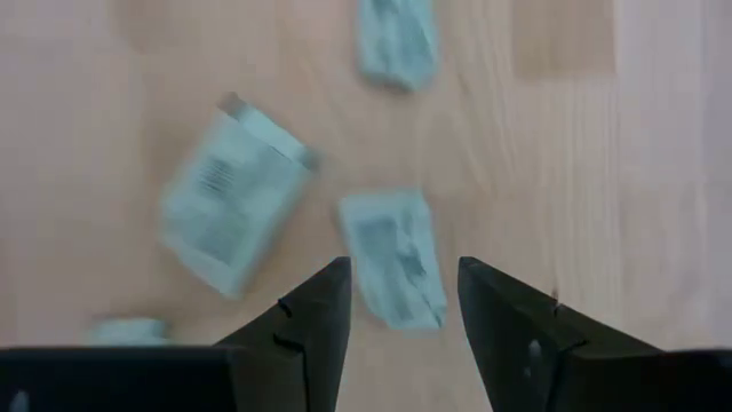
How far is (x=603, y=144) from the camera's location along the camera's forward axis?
5.95 inches

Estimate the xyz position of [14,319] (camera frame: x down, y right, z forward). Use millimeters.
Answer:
(35, -112, 116)

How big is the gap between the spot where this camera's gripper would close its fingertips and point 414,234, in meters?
0.029

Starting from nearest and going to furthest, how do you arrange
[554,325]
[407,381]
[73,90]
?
[554,325] < [73,90] < [407,381]

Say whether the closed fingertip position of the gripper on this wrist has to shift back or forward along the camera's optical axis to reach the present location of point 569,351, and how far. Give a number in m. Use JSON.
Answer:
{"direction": "back", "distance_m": 0.051}

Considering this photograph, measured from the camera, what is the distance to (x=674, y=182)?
15.9 cm

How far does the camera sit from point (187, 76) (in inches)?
4.74

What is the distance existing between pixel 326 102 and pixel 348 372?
0.099 m

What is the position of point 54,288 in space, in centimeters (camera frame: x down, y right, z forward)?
(2.5, -10.1, 11.8)

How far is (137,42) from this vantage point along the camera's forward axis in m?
0.117

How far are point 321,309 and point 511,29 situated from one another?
0.421ft

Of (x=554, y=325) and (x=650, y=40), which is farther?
(x=650, y=40)

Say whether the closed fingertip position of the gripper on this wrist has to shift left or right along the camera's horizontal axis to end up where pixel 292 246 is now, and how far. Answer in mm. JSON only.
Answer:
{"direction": "left", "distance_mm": 38}

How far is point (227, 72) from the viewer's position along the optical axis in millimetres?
123

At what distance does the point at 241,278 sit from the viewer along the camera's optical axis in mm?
125

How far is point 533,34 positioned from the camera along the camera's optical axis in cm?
14.2

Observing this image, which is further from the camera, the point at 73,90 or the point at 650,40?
the point at 650,40

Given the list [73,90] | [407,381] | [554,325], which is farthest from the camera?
[407,381]

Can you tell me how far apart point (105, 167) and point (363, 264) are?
3.55 inches

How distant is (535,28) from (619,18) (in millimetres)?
38

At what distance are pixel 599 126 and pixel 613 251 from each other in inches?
2.07

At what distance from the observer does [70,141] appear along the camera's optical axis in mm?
116

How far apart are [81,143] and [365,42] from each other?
0.320 feet

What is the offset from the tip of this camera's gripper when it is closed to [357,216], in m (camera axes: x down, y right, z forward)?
(-0.016, -0.015, 0.024)

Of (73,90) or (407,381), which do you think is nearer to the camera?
(73,90)

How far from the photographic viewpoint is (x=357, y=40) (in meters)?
0.128

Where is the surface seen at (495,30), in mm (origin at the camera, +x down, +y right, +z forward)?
(-68, 48, 139)
